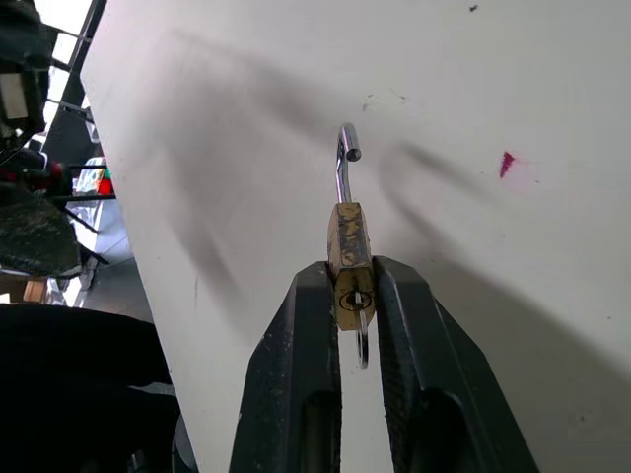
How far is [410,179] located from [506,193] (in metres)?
0.03

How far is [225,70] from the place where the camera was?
22.0cm

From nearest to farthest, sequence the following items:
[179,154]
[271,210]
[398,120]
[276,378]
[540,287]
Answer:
[276,378] → [540,287] → [398,120] → [271,210] → [179,154]

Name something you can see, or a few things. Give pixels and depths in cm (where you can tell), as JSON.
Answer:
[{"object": "key", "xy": [361, 347]}, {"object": "brass padlock", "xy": [350, 258], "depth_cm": 9.1}]

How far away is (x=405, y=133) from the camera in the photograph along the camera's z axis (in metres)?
0.12

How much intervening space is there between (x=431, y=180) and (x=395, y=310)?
0.06 metres

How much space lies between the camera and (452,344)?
0.07m

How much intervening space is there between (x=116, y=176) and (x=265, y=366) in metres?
0.31

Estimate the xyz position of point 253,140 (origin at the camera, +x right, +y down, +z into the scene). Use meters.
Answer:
(-0.027, -0.045, 0.183)

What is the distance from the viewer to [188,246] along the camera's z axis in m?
0.21

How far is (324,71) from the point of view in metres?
0.16

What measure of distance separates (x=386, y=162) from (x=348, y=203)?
0.03 meters

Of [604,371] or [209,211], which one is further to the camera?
[209,211]

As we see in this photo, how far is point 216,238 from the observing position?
0.19 metres

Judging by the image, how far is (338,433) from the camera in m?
0.07

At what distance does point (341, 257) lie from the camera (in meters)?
0.09

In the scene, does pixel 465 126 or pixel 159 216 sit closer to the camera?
pixel 465 126

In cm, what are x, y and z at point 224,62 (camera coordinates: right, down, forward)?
(-5.0, -10.0, 22.3)
